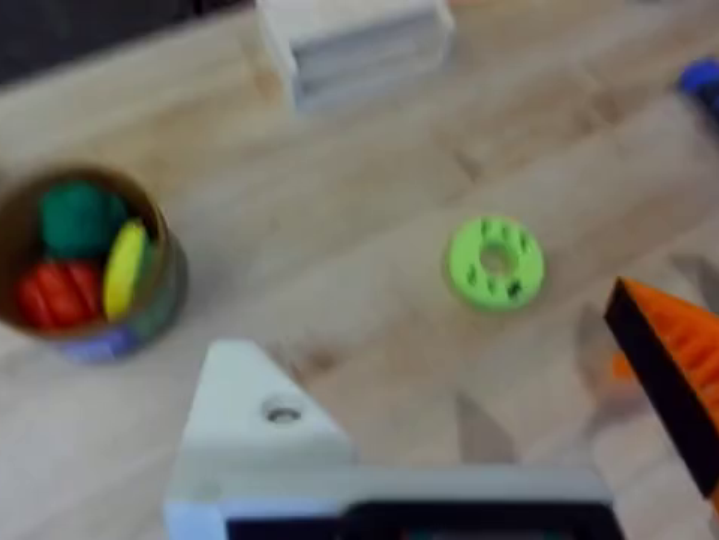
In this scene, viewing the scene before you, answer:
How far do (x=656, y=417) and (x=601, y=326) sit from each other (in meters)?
0.091

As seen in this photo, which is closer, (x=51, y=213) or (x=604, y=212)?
(x=51, y=213)

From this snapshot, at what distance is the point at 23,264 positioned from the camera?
0.449 meters

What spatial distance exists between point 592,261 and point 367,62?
0.312 m

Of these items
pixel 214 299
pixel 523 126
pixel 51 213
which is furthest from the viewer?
pixel 523 126

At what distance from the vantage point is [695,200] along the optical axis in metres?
0.575

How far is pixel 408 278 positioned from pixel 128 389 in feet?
0.879

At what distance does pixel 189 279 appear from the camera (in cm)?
50.6

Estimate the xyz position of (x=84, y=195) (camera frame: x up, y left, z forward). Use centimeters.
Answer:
(5.6, 20.9, 41.5)

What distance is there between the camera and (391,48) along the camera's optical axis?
58.8 cm

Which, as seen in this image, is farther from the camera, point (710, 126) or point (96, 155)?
point (710, 126)

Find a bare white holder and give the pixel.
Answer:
(249, 428)

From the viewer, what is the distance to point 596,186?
0.573 m

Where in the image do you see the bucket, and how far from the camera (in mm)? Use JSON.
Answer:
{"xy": [78, 261], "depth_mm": 442}

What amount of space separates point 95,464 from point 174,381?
0.286 ft

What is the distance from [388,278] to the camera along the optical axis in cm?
51.9

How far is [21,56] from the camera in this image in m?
1.663

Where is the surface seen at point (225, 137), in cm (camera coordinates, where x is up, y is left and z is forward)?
(13.7, 13.9, 56.7)

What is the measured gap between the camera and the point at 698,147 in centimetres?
60.0
